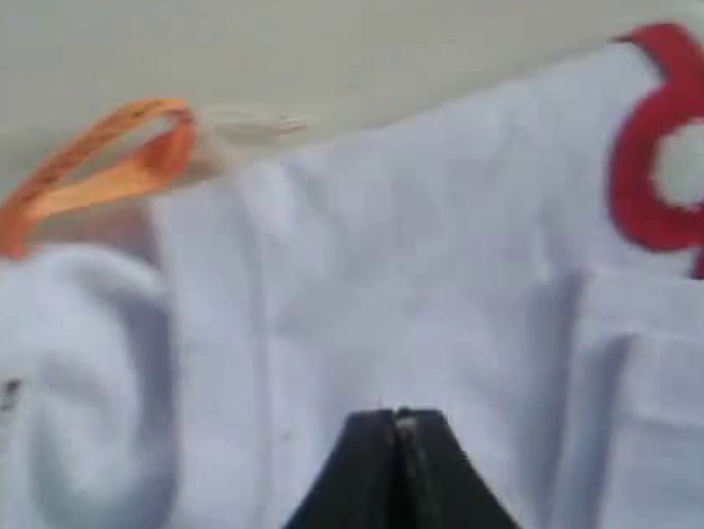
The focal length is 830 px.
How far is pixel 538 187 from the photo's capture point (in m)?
0.209

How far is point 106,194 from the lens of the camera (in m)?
0.185

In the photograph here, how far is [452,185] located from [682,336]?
0.229ft

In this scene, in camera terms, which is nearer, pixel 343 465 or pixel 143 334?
pixel 343 465

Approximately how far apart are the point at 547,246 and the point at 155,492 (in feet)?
0.358

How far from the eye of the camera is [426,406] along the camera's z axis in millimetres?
191

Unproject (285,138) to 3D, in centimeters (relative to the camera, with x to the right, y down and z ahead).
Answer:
(-1.6, -3.0, 20.1)

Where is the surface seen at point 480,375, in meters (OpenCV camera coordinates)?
(0.031, 0.026, 0.198)

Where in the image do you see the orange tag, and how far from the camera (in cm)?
(99, 170), 19.0 cm

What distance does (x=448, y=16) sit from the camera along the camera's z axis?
0.717 feet

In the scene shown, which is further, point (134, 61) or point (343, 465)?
point (134, 61)

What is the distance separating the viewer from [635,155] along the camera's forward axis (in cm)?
21.6

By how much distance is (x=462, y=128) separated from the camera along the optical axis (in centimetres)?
20.6

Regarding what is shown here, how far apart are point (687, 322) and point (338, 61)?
110mm

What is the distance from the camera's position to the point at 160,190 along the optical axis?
0.190 meters

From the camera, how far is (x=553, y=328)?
20.5cm

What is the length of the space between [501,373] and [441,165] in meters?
0.052
